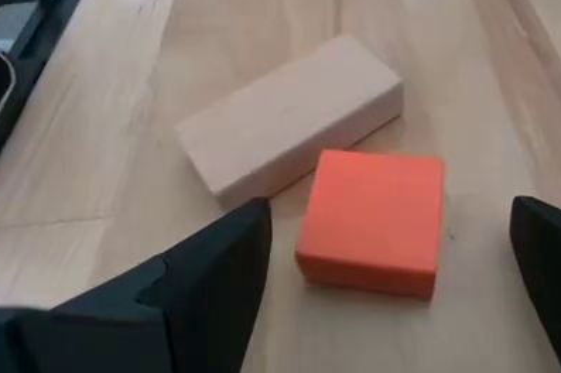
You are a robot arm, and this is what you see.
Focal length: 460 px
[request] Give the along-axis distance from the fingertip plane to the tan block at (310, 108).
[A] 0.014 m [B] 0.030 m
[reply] [B]
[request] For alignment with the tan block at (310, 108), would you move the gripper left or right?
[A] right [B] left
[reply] [B]
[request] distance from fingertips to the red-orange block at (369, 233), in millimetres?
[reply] 8 mm
